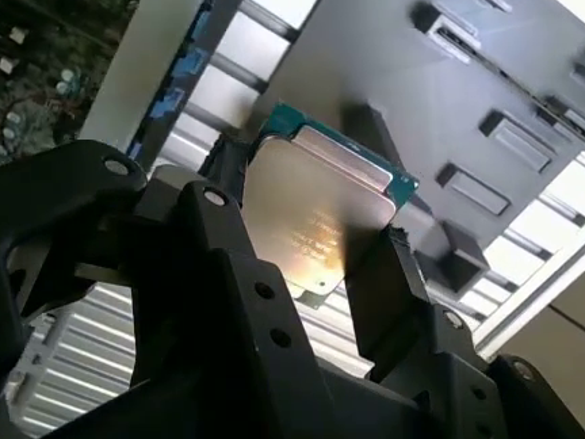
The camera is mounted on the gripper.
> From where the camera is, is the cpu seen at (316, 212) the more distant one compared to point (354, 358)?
No
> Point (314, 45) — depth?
346 mm
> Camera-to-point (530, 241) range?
439 mm
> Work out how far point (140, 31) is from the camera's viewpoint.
178 mm
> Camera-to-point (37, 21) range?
316 mm
